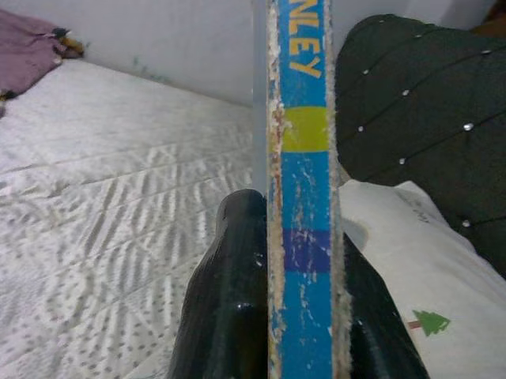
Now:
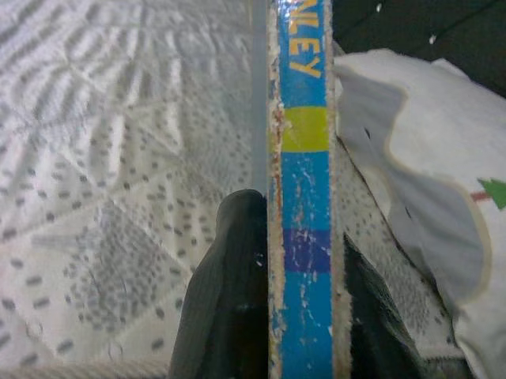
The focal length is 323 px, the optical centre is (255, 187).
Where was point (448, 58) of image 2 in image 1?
[414, 179]
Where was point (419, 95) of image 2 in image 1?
[377, 236]
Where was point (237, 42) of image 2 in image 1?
[247, 179]
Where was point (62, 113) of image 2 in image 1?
[135, 283]
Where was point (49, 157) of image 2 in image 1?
[132, 320]
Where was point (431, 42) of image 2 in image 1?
[401, 162]
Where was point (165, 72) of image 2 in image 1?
[196, 228]
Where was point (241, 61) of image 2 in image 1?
hidden
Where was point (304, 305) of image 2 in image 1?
on the gripper
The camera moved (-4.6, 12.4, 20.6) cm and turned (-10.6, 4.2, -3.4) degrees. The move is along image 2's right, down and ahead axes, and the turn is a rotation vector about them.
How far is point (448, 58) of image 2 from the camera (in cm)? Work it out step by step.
Match in image 1: (414, 179)
Lens distortion: small
Without the rotation = (414, 179) rotated by (10.6, -4.2, 3.4) degrees = (390, 128)
Disparity in y = 128 - 58 = 70 px
Pixels from centre = 128 - 187 = -59 px
Depth = (focal length * move down - pixels from centre * move ahead) / disparity = (323 * 12.4 - (-59) * 20.6) / 70 = (4005.2 - (-1215.4)) / 70 = 5220.6 / 70 = 74.6 cm
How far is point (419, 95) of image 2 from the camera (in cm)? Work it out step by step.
Match in image 1: (377, 236)
Lens distortion: small
Without the rotation = (377, 236) rotated by (10.6, -4.2, 3.4) degrees = (348, 182)
Disparity in y = 182 - 95 = 87 px
Pixels from centre = 182 - 187 = -5 px
Depth = (focal length * move down - pixels from centre * move ahead) / disparity = (323 * 12.4 - (-5) * 20.6) / 87 = (4005.2 - (-103)) / 87 = 4108.2 / 87 = 47.2 cm
